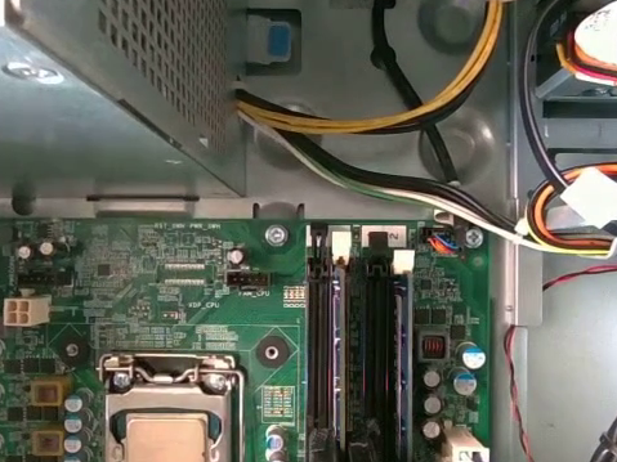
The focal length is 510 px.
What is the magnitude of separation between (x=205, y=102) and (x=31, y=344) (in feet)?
0.402

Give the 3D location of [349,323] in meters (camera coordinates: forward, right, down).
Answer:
(0.173, 0.014, 0.032)

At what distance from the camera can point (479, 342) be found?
18.5 centimetres

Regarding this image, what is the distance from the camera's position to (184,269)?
190 mm

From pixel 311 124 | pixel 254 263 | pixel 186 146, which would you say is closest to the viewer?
pixel 186 146

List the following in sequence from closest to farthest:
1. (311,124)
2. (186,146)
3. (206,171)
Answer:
(186,146)
(206,171)
(311,124)

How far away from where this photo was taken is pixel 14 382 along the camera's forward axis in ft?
0.618

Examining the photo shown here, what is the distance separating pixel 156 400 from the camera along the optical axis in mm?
183

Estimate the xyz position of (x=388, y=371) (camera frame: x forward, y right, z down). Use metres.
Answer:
(0.171, 0.027, 0.047)

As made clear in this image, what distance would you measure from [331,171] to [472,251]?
0.059m

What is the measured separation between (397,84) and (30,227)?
0.493 feet

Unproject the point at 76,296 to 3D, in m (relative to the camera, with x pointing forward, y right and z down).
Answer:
(0.190, -0.087, 0.025)

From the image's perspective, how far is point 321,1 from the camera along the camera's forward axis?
204 millimetres

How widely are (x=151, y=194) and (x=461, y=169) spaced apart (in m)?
0.120

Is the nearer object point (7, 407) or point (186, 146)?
point (186, 146)

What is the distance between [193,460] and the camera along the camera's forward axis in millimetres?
181

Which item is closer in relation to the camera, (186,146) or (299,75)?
(186,146)

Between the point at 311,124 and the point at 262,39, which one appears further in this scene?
the point at 262,39

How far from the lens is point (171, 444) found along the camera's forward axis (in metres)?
0.181

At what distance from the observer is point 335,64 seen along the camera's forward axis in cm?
20.3

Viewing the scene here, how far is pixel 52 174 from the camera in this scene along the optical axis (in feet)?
0.485

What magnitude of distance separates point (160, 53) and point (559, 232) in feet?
0.461

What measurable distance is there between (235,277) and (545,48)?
0.136 metres
